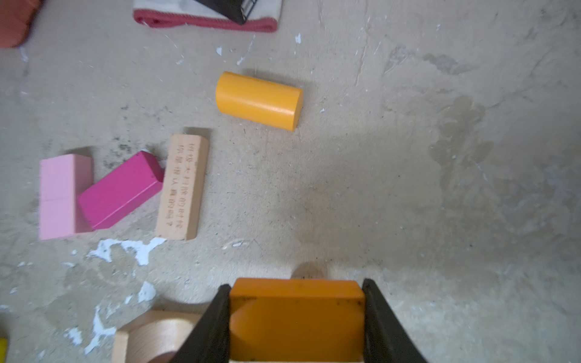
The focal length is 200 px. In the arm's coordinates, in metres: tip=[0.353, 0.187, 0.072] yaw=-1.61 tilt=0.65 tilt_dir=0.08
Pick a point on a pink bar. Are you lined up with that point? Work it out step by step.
Pink bar: pixel (61, 196)
Going straight down, the gripper lands at: (288, 297)
Gap right in the image ≈ -0.180 m
Gap up in the image ≈ 0.050 m
Image right, in the arm's axes = (cos(yaw), sin(yaw)) = (cos(-1.61), sin(-1.61)) = (-0.039, -0.999)
Image up, in the arm's axes = (-sin(yaw), cos(yaw)) = (0.999, -0.039)
Move = gap right × image right + gap up × image up = -0.180 × (-0.039, -0.999) + 0.050 × (0.999, -0.039) = (0.057, 0.178) m
Target = tip + move = (0.353, 0.187) + (0.057, 0.178) = (0.410, 0.365) m
Length of the move = √(0.057² + 0.178²) = 0.187 m
Lined up (within 0.02 m)? 0.187 ≥ 0.02, so no
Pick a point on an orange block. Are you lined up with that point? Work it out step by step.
Orange block: pixel (297, 317)
Going straight down, the gripper lands at: (288, 297)
Gap right in the image ≈ 0.005 m
Gap up in the image ≈ -0.003 m
Image right, in the arm's axes = (cos(yaw), sin(yaw)) = (cos(-1.61), sin(-1.61)) = (-0.039, -0.999)
Image up, in the arm's axes = (-sin(yaw), cos(yaw)) = (0.999, -0.039)
Move = gap right × image right + gap up × image up = 0.005 × (-0.039, -0.999) + (-0.003) × (0.999, -0.039) = (-0.003, -0.005) m
Target = tip + move = (0.353, 0.187) + (-0.003, -0.005) = (0.350, 0.182) m
Length of the move = √((-0.003)² + (-0.005)²) = 0.006 m
Lined up (within 0.02 m)? 0.006 < 0.02, so yes
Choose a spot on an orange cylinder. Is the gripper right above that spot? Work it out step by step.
Orange cylinder: pixel (259, 100)
Going straight down, the gripper lands at: (288, 297)
Gap right in the image ≈ -0.023 m
Gap up in the image ≈ 0.112 m
Image right, in the arm's axes = (cos(yaw), sin(yaw)) = (cos(-1.61), sin(-1.61)) = (-0.039, -0.999)
Image up, in the arm's axes = (-sin(yaw), cos(yaw)) = (0.999, -0.039)
Move = gap right × image right + gap up × image up = -0.023 × (-0.039, -0.999) + 0.112 × (0.999, -0.039) = (0.113, 0.019) m
Target = tip + move = (0.353, 0.187) + (0.113, 0.019) = (0.466, 0.206) m
Length of the move = √(0.113² + 0.019²) = 0.115 m
Lined up (within 0.02 m)? 0.115 ≥ 0.02, so no
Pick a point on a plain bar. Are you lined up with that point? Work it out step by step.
Plain bar: pixel (182, 187)
Going straight down, the gripper lands at: (288, 297)
Gap right in the image ≈ -0.083 m
Gap up in the image ≈ 0.056 m
Image right, in the arm's axes = (cos(yaw), sin(yaw)) = (cos(-1.61), sin(-1.61)) = (-0.039, -0.999)
Image up, in the arm's axes = (-sin(yaw), cos(yaw)) = (0.999, -0.039)
Move = gap right × image right + gap up × image up = -0.083 × (-0.039, -0.999) + 0.056 × (0.999, -0.039) = (0.059, 0.081) m
Target = tip + move = (0.353, 0.187) + (0.059, 0.081) = (0.412, 0.268) m
Length of the move = √(0.059² + 0.081²) = 0.100 m
Lined up (within 0.02 m)? 0.100 ≥ 0.02, so no
